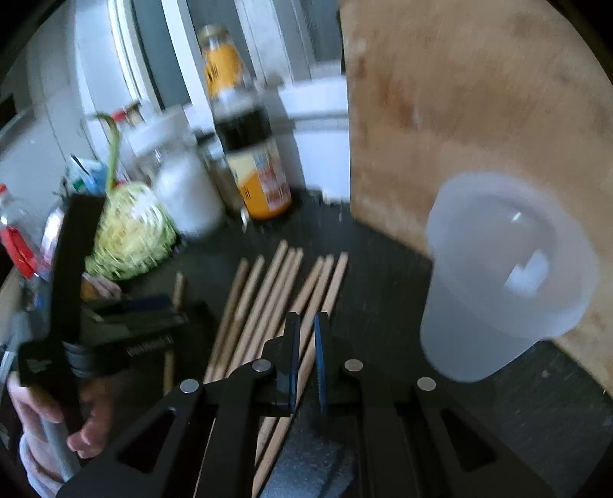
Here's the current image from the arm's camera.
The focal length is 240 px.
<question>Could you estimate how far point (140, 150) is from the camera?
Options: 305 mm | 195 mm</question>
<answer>195 mm</answer>
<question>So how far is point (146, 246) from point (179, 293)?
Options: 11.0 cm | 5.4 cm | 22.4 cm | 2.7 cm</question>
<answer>11.0 cm</answer>
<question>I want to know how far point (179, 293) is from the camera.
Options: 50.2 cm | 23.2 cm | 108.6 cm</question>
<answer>23.2 cm</answer>
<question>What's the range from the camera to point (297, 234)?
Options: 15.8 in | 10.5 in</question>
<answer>10.5 in</answer>
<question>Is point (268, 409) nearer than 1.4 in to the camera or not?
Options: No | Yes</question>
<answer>No</answer>
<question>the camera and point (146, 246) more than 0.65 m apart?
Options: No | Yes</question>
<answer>No</answer>
